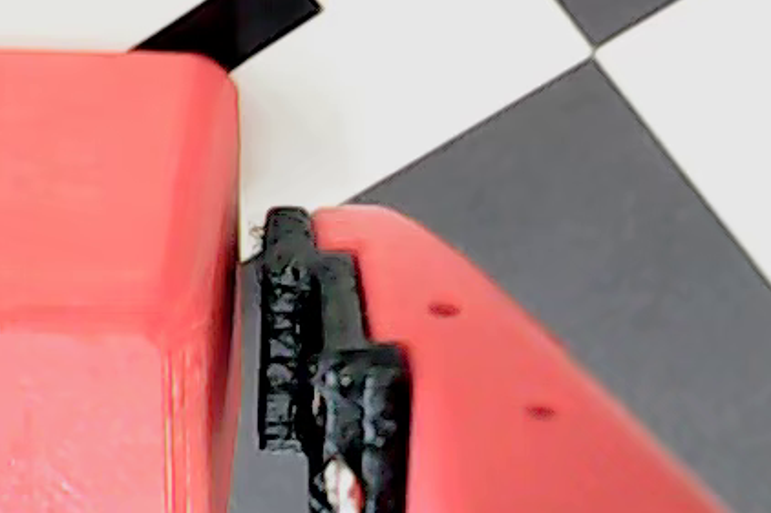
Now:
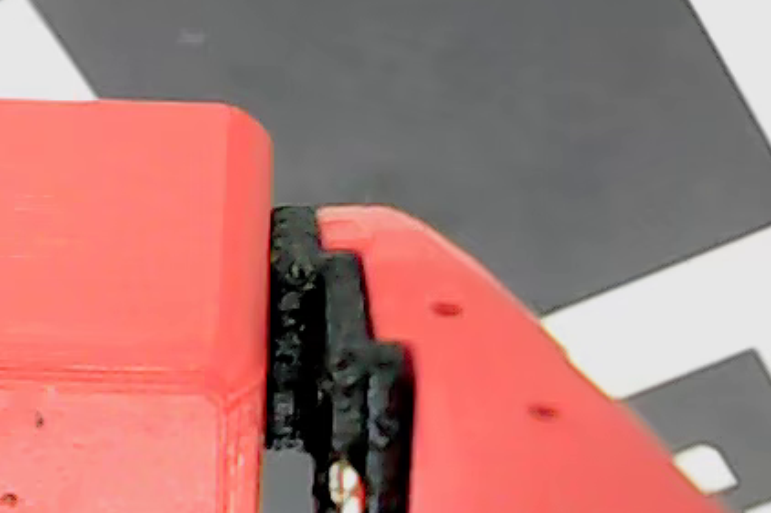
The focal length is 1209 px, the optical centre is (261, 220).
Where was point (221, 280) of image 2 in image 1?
moved
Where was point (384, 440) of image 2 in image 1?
on the gripper
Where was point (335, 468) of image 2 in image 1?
on the gripper
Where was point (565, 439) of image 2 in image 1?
on the gripper
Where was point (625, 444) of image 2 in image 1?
on the gripper
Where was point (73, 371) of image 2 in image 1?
moved
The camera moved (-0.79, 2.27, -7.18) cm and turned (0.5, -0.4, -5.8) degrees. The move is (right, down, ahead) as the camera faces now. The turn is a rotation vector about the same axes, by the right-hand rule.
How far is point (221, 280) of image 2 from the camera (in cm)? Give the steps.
In image 1: it moved, so can't triangulate
Depth: about 11.2 cm
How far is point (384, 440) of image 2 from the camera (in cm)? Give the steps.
In image 1: it moves with the camera, so can't triangulate
Depth: about 9.9 cm
